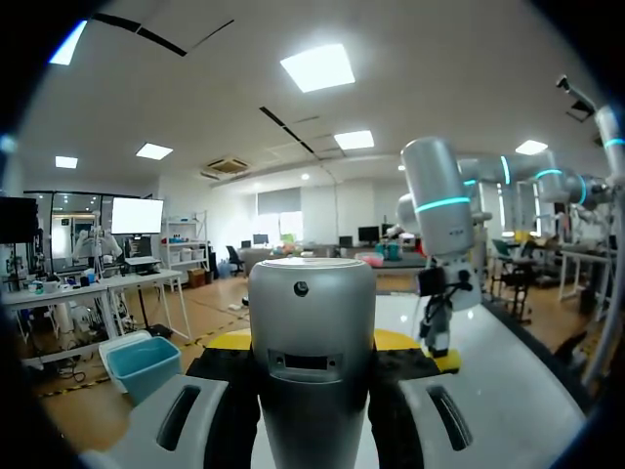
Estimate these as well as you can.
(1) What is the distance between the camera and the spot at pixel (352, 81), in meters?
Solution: Maybe 1.644 meters.
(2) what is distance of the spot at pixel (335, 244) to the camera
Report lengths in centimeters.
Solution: Depth: 510.4 centimeters.
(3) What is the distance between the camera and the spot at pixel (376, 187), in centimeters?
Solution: 478.4 centimeters or so.
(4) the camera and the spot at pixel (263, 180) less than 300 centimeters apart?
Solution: no
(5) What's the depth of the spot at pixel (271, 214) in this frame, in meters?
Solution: It's 5.650 meters away.
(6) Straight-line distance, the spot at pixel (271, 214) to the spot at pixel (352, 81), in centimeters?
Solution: Approximately 441.4 centimeters.
